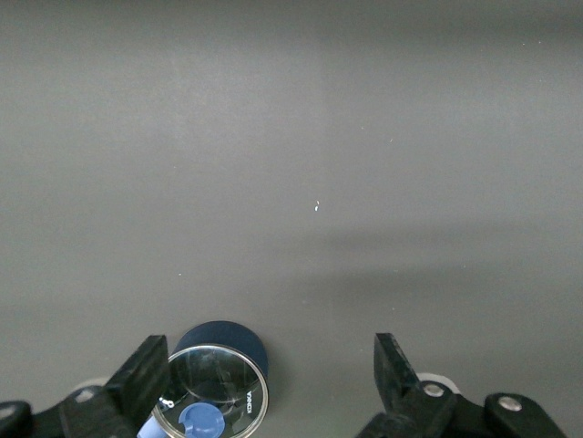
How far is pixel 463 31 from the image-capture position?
49.7cm

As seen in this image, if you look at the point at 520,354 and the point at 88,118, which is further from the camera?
the point at 520,354

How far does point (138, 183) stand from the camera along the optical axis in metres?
0.53

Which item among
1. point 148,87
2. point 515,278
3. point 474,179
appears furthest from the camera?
point 515,278

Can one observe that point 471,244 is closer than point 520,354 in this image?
Yes

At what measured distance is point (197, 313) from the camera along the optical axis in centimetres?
57.4

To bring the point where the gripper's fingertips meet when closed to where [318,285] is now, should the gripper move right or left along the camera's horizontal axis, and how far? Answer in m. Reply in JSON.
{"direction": "right", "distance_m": 0.049}

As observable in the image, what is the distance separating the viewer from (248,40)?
49.4 cm

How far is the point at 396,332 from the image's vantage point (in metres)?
0.59

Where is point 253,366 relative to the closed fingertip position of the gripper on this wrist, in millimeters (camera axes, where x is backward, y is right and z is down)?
(-337, -48, 142)

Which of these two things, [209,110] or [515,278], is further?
[515,278]

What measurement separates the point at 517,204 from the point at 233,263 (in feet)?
1.50

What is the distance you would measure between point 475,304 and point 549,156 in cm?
25.7

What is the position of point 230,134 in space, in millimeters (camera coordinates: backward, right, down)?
(-519, -94, -130)

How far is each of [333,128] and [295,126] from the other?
0.06 metres

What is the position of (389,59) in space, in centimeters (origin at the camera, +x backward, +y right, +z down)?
(-50.3, 13.6, -23.3)

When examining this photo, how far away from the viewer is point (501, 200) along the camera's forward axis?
547mm

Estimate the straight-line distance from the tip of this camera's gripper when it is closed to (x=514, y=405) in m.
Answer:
0.10

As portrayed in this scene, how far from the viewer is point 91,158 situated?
0.52 meters

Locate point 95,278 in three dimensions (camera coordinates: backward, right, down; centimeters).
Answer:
(-55.9, -31.8, 8.9)

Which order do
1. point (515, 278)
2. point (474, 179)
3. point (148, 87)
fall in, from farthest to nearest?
1. point (515, 278)
2. point (474, 179)
3. point (148, 87)

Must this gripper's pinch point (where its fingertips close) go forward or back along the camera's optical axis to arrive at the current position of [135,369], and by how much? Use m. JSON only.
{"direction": "back", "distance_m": 0.043}

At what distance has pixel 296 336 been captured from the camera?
587 mm

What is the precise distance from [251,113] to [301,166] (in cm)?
10.6

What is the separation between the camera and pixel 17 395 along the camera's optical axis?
1.958 ft

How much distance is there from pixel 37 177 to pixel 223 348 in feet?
1.24

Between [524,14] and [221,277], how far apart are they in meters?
0.59
